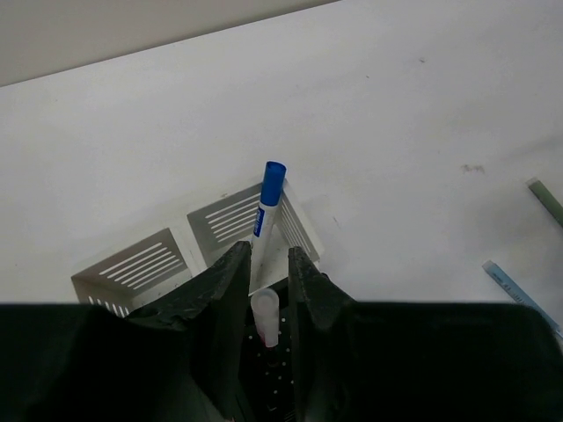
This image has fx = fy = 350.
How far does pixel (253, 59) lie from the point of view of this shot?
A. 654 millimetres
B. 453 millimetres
B
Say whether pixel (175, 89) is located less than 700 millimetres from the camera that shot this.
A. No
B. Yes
B
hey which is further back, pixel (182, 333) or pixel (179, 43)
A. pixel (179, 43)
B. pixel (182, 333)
A
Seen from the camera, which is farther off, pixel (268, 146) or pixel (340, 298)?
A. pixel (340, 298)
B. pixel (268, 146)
B
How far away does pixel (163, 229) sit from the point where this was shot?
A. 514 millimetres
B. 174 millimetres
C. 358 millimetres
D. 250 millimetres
D
